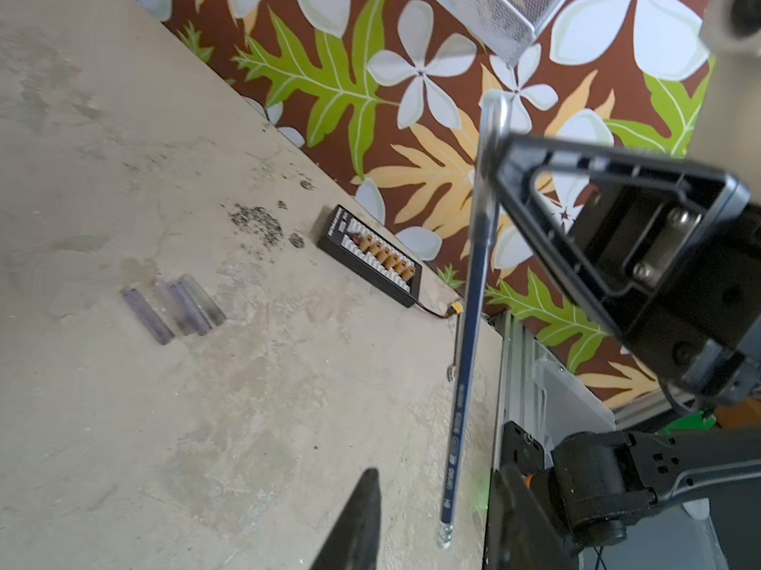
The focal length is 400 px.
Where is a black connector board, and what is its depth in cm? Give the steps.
Position in the image: (352, 243)
Edges: (327, 224), (419, 289)
Size in the image = sqrt((419 - 327)^2 + (289 - 224)^2) = 113 px
Real size ≈ 13.9 cm
Depth = focal length * real size / size in the image = 400 * 13.9 / 113 = 49.2 cm
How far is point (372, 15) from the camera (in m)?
0.512
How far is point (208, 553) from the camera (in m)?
0.262
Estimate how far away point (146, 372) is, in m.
0.292
